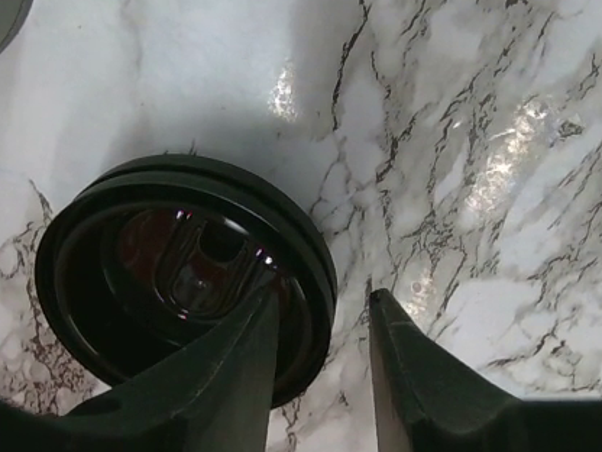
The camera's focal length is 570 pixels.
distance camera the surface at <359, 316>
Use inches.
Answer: ~8.2 inches
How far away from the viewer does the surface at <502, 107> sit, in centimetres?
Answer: ~16.6 centimetres
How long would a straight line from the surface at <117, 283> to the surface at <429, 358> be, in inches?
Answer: ~4.9 inches
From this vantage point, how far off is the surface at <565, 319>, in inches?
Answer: ~7.8 inches
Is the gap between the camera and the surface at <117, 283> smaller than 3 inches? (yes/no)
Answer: no
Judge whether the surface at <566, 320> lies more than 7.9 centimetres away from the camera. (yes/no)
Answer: yes
